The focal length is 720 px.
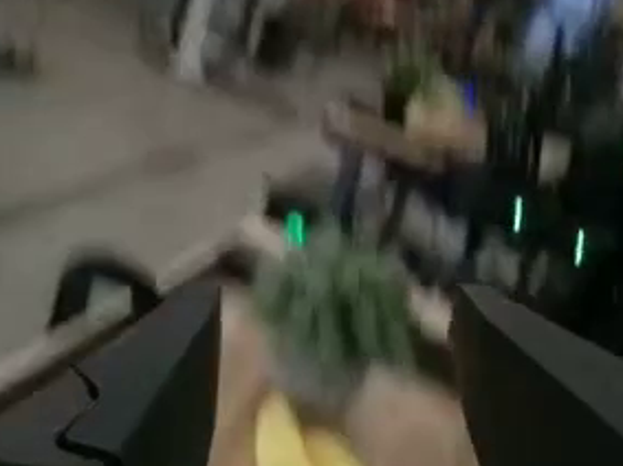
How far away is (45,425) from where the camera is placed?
62 mm

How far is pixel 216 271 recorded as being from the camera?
80.1 cm

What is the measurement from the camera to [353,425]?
604mm

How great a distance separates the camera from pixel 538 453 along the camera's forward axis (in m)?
0.08

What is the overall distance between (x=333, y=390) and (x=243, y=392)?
0.07 metres

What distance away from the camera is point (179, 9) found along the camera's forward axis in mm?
4531

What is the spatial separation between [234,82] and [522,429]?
4.64 metres

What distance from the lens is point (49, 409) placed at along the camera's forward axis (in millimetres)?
65

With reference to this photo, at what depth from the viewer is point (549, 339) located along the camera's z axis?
87 millimetres

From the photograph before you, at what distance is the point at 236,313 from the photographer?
69.9 centimetres

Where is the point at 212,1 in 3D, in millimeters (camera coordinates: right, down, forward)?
(-636, -1483, 4460)

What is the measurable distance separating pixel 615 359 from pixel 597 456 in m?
0.01

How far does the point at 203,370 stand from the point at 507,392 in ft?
0.12

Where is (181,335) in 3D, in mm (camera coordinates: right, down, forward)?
(-15, 12, 84)

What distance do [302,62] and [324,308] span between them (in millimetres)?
4092

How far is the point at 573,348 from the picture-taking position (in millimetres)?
85

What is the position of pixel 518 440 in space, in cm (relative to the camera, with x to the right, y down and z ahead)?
(2.4, 2.5, 8.7)

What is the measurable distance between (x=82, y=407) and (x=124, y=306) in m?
0.60
